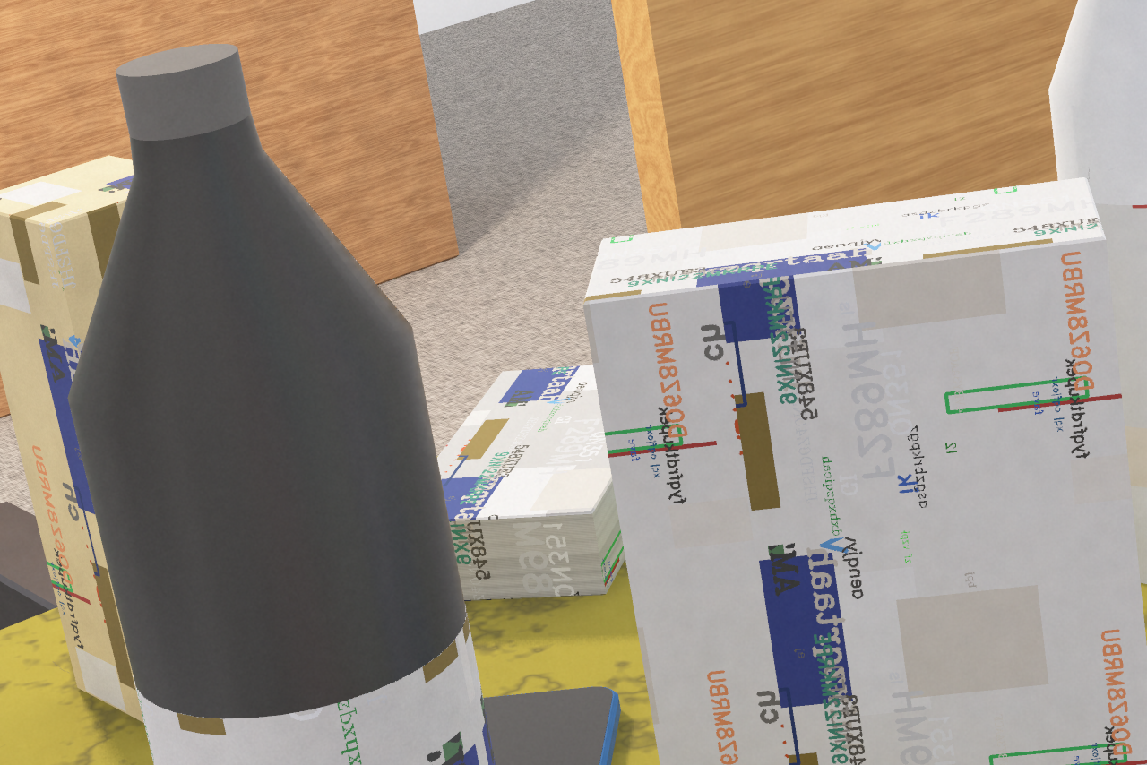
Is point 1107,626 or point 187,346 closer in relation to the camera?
point 187,346

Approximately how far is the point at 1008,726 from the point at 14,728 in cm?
43.6

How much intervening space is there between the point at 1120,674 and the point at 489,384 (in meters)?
3.042

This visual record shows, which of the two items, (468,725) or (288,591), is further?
(468,725)

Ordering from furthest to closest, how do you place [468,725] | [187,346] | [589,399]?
[589,399], [468,725], [187,346]

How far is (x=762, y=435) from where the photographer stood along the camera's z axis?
2.534ft

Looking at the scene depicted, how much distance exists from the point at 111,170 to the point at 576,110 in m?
4.305

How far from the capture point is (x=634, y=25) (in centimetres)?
226.9

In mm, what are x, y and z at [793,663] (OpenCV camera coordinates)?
(65, 83, 796)

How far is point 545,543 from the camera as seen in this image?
42.73 inches

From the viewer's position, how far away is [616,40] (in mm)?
5860

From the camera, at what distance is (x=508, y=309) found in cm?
413.8

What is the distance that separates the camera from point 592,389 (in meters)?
1.215

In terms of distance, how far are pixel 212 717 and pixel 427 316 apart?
351.0 cm

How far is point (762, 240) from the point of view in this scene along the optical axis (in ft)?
2.599

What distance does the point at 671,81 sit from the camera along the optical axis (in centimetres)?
227.4

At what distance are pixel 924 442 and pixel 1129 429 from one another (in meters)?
0.251

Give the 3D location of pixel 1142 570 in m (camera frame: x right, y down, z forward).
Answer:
(0.214, 0.071, 1.015)

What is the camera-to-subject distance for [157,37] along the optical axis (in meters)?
4.066

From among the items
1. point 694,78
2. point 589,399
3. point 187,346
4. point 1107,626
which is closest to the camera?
point 187,346

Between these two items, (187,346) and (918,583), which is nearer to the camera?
(187,346)

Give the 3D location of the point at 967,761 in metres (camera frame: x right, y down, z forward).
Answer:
(0.117, 0.113, 0.801)

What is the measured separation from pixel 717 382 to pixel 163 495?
186mm
